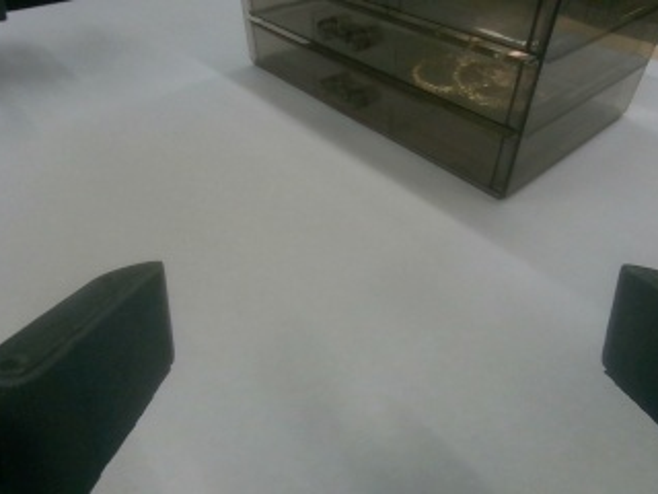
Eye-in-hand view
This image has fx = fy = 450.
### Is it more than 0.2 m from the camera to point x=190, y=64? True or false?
True

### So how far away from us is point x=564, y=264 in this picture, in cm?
19.3 cm

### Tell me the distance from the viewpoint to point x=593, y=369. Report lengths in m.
0.157 m

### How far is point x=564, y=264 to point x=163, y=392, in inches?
6.7 in

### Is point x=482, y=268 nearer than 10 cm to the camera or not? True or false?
False

